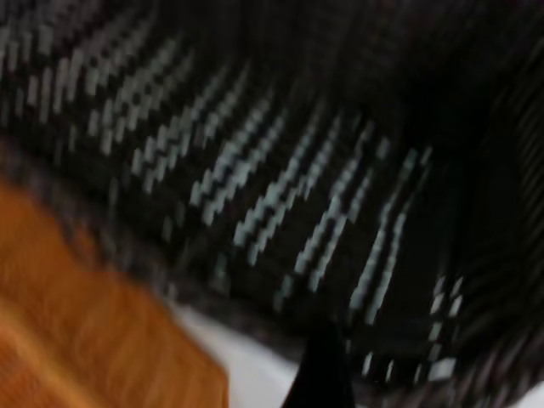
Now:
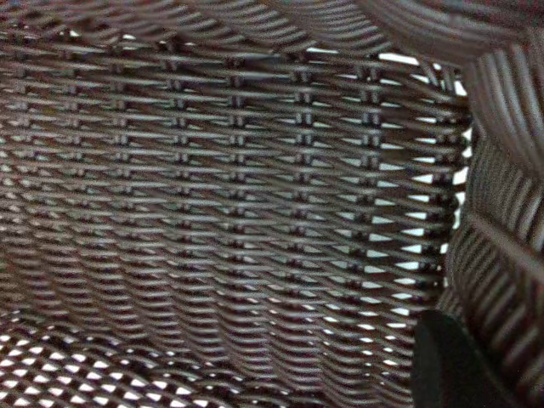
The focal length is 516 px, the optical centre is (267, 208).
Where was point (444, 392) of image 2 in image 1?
on the gripper
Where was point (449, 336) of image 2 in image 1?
on the gripper
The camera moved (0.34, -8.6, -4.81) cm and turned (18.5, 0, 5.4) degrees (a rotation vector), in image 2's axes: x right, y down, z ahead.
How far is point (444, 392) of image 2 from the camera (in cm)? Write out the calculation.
Match in image 1: it moves with the camera, so can't triangulate
Depth ~ 9.0 cm
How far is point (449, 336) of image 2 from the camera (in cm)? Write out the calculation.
Match in image 1: it moves with the camera, so can't triangulate
Depth ~ 10.8 cm
